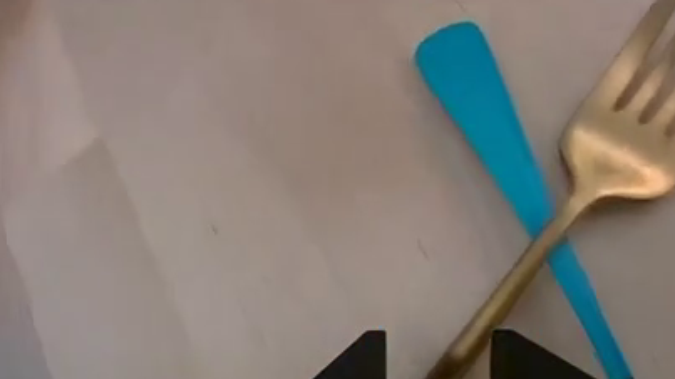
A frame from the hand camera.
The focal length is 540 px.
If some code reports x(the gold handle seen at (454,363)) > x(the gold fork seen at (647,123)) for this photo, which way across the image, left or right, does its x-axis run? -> Left.
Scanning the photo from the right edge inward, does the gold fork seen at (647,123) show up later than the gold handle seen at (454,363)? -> No.
